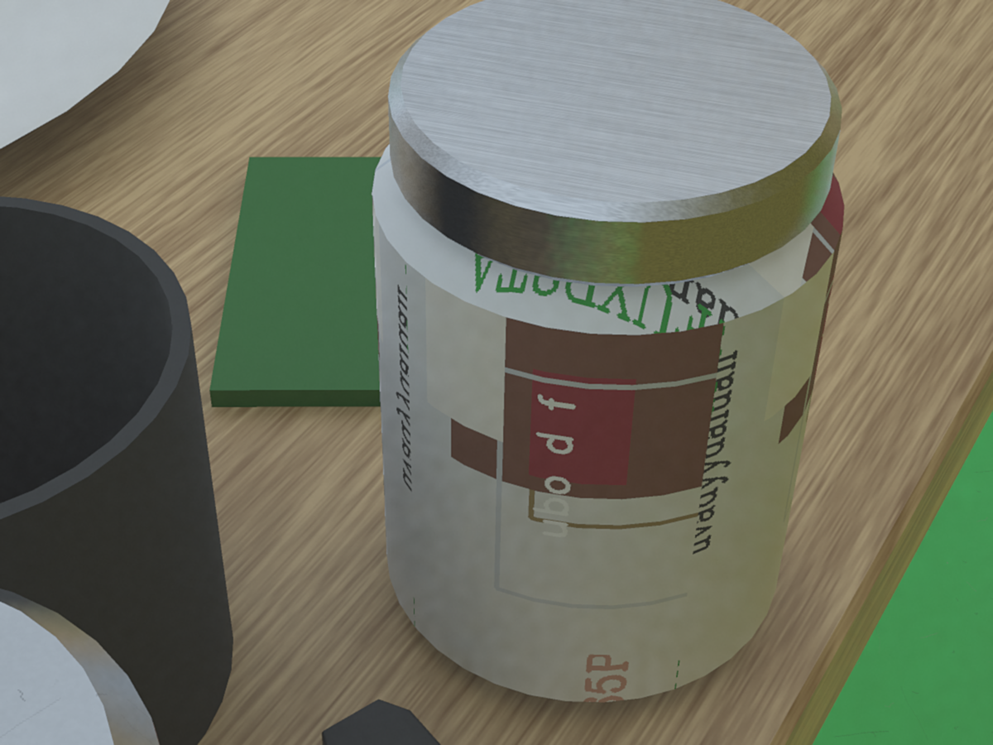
Which is the far one, the jar near (599, 333) or pixel (207, 386)?
pixel (207, 386)

In this image, which is closer: pixel (78, 340) or pixel (31, 622)?
pixel (31, 622)

Depth to pixel (203, 436), please.
10.8 inches

Between pixel (560, 413) and pixel (19, 371), what's closest to the camera?
pixel (560, 413)

How distant is the jar near (599, 333) from pixel (560, 413)?
0.7 inches

How far away does pixel (562, 136) sit from the point where this was shot?
9.6 inches

Find the real distance, not the image one, between pixel (562, 136) and pixel (19, 371).
5.0 inches

